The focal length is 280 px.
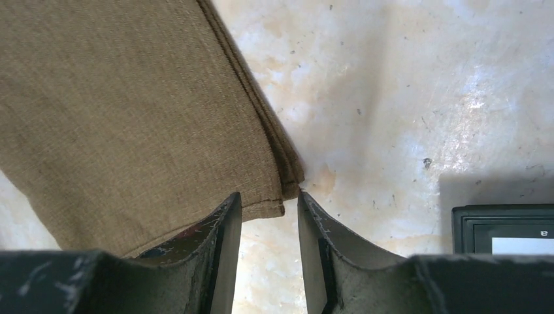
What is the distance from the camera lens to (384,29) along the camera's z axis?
13.6cm

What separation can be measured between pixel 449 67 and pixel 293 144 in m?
0.089

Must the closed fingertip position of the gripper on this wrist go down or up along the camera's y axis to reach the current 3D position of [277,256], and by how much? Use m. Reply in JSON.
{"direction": "down", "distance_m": 0.050}

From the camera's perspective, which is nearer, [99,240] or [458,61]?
[458,61]

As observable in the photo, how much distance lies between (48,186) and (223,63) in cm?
20.6

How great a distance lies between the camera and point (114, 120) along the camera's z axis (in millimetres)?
215

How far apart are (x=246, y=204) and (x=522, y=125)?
0.153 m

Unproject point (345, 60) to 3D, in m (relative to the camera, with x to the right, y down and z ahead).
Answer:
(0.035, -0.051, 0.147)

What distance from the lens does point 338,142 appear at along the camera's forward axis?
0.532ft

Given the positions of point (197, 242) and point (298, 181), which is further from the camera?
point (298, 181)

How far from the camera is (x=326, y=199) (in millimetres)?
177

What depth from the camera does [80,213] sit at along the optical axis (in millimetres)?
253

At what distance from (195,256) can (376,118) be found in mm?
119

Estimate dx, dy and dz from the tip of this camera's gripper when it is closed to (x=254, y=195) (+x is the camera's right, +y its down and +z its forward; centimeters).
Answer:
(-1.1, 0.3, 3.7)

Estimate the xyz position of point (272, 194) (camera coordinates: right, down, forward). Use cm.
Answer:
(-0.3, 2.3, 18.2)

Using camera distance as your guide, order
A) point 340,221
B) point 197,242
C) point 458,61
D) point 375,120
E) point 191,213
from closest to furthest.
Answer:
1. point 197,242
2. point 458,61
3. point 375,120
4. point 340,221
5. point 191,213

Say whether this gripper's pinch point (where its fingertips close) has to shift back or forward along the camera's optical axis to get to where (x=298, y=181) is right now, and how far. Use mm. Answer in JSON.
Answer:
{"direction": "forward", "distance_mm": 29}

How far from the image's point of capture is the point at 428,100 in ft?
0.454

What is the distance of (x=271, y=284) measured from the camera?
0.713 feet

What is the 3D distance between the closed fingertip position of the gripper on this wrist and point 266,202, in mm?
37

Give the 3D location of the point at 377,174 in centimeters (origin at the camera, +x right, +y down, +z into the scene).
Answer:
(5.7, 0.9, 16.0)

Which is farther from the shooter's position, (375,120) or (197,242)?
(375,120)

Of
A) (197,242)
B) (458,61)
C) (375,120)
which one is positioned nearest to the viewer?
(197,242)

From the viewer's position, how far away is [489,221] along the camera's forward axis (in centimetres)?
12.9

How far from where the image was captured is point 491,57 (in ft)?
0.407

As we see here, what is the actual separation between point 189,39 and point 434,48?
13.5cm

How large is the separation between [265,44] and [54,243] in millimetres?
340
